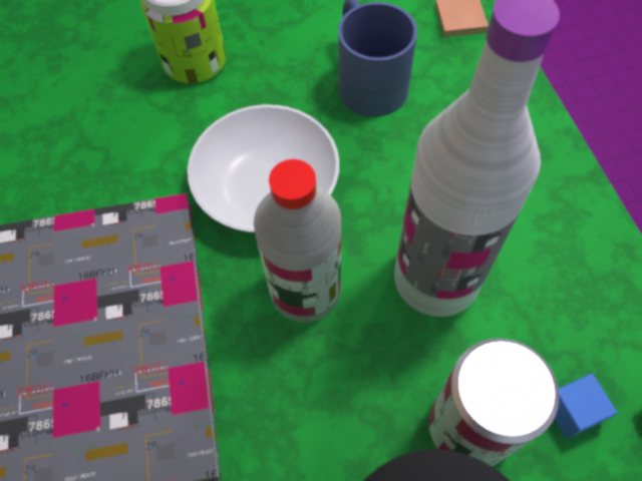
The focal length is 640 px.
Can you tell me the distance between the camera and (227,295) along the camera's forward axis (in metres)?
0.561

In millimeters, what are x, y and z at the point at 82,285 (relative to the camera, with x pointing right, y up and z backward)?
(-203, -38, -545)

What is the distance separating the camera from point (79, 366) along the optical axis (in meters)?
0.513

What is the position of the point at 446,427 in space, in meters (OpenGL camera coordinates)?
(0.086, -0.128, -0.438)

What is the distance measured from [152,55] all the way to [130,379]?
14.20 inches

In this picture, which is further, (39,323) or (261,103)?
(261,103)

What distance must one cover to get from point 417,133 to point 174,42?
25.2 centimetres

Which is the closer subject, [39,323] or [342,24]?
[39,323]

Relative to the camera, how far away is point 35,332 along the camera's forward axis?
527mm

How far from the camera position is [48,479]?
47.4 centimetres

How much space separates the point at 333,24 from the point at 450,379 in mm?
446

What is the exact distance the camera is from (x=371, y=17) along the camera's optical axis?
24.36 inches

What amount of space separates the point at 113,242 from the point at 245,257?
0.115 metres

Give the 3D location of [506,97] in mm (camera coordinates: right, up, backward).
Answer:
(95, 73, -328)

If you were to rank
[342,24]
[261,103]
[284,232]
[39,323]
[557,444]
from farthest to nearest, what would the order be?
[261,103]
[342,24]
[39,323]
[557,444]
[284,232]

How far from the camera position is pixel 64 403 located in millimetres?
499

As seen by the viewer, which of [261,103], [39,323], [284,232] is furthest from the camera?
[261,103]

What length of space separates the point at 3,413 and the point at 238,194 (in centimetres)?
26.6

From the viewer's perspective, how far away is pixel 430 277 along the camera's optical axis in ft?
1.586

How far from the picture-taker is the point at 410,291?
0.528m

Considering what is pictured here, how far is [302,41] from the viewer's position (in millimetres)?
694

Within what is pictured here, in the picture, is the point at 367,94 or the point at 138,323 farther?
the point at 367,94

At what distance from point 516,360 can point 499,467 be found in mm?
132
